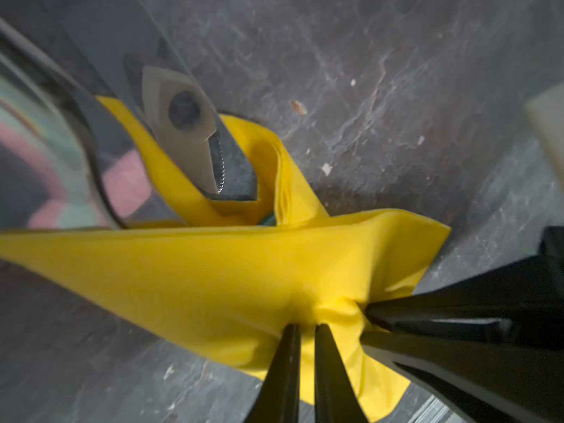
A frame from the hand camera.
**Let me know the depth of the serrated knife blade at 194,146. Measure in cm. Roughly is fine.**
About 8 cm from the camera.

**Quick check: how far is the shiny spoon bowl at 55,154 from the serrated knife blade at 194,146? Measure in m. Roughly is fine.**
They're about 0.03 m apart.

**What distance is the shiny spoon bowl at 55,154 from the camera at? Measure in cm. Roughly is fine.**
It's roughly 7 cm from the lens.

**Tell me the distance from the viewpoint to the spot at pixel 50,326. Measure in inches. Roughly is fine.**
The spot at pixel 50,326 sits about 3 in away.

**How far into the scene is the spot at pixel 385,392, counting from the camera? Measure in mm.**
Its depth is about 130 mm.

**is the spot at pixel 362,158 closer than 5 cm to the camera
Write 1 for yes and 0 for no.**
0

